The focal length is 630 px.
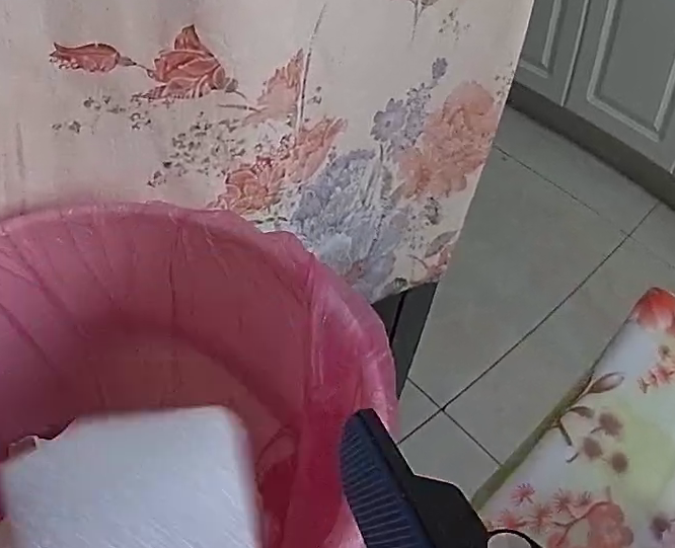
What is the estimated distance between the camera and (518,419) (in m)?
1.07

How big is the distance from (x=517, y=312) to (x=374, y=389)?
3.560ft

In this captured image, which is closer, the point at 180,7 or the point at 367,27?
the point at 180,7

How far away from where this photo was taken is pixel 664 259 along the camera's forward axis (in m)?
1.44

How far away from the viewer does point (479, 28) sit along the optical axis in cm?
49.1

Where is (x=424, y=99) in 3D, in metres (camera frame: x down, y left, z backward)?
(-0.138, -0.075, -0.491)

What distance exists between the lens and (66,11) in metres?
0.26

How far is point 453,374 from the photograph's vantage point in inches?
44.39

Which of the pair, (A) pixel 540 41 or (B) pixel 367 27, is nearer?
(B) pixel 367 27

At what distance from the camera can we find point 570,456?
0.997ft

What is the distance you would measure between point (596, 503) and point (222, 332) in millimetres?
219

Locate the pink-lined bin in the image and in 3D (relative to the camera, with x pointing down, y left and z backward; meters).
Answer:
[106,324], at (0.029, 0.128, -0.333)

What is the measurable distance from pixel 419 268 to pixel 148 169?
35.8 centimetres

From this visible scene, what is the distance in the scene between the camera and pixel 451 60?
1.605 feet

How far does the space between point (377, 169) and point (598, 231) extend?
1.17m

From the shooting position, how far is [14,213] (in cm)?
29.7

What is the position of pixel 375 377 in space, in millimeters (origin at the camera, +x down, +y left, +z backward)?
(39, -15, -235)

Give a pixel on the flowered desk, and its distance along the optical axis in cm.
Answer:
(665, 409), 33.2 cm
